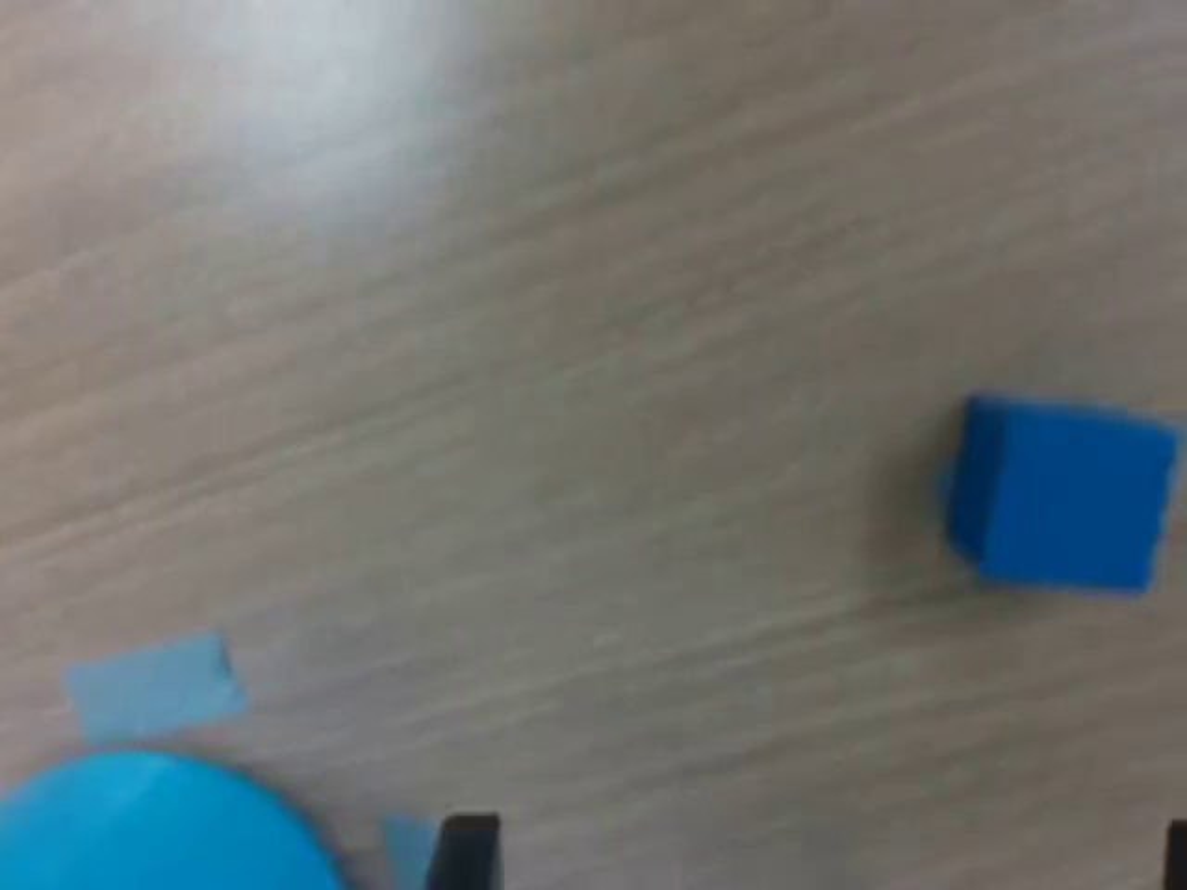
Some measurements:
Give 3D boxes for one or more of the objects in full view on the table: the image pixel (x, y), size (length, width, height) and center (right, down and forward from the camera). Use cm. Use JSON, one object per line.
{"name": "blue cube", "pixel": [1041, 494], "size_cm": [2.7, 2.6, 2.7], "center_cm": [7.3, 0.6, 18.4]}

